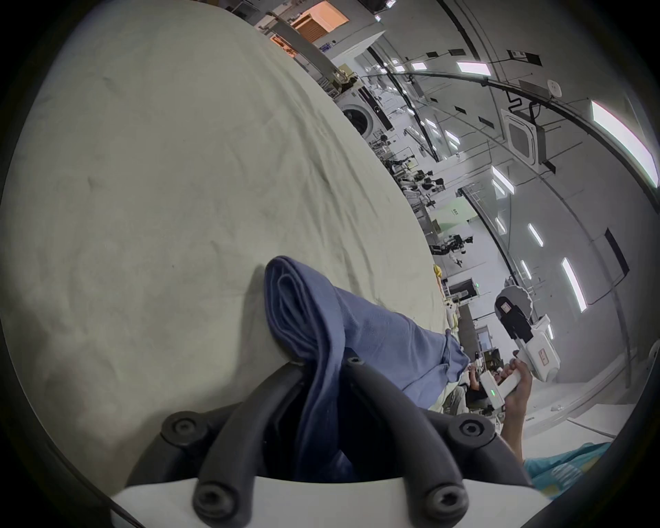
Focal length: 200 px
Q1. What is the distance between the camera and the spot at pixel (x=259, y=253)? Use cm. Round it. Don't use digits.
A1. ten centimetres

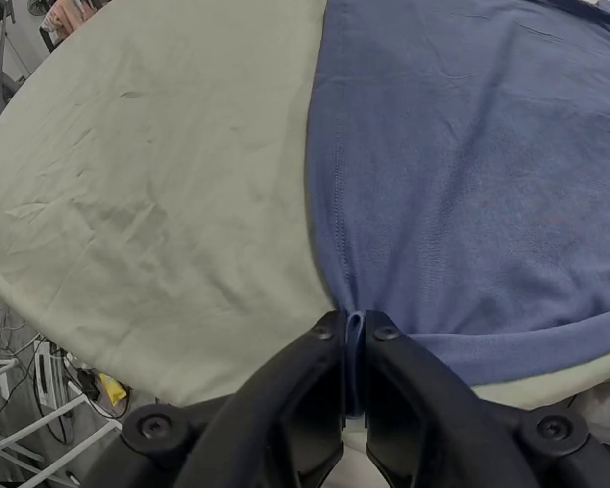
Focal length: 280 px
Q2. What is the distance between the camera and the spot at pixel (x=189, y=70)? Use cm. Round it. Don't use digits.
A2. twenty centimetres

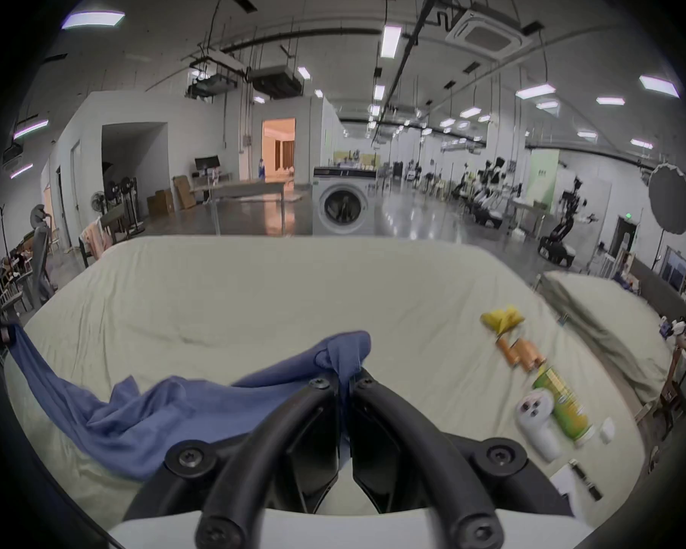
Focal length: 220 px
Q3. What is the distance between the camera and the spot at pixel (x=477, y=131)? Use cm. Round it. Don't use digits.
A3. five hundred seventy-four centimetres

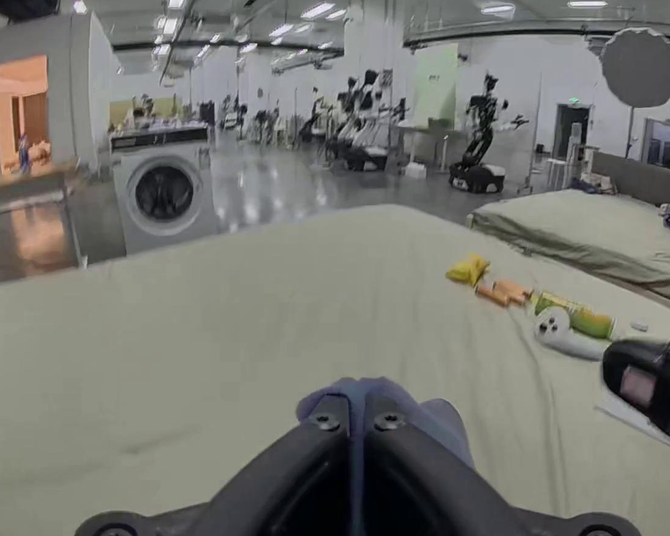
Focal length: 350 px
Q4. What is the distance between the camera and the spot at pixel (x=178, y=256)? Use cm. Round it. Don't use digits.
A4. eighty-three centimetres

